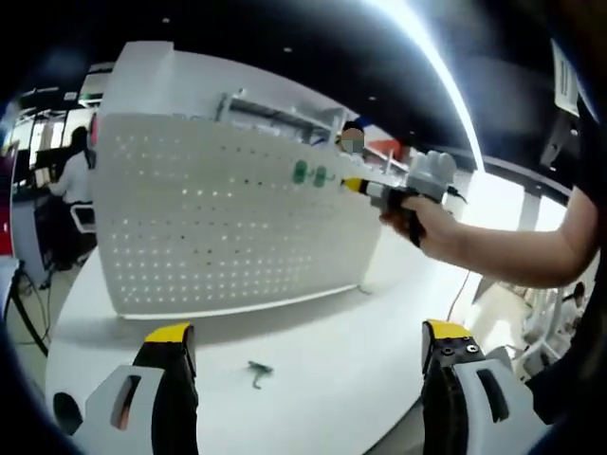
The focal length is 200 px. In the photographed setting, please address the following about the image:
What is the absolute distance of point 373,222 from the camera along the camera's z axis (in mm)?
577

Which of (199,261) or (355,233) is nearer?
(199,261)

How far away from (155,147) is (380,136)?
4.58 meters

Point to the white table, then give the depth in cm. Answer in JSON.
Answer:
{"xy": [332, 352], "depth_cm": 35.5}

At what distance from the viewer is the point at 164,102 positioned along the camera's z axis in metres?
1.70

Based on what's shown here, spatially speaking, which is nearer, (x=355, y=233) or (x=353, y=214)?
(x=353, y=214)

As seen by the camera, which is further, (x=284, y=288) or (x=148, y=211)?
(x=284, y=288)

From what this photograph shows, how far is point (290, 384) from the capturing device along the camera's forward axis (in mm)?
262

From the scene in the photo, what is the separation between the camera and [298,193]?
0.39 meters

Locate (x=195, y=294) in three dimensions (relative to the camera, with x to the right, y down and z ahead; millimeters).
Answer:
(-215, 122, 337)

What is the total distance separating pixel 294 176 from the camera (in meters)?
0.37

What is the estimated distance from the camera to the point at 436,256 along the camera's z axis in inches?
9.98

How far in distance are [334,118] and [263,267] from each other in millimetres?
2887

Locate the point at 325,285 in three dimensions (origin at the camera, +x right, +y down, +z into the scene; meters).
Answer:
(0.055, 0.152, 0.552)

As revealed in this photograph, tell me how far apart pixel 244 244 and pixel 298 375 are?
0.26m

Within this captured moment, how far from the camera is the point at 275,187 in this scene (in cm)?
36.0

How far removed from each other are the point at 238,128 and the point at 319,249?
0.32 metres

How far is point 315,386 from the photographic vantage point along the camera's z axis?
10.49 inches
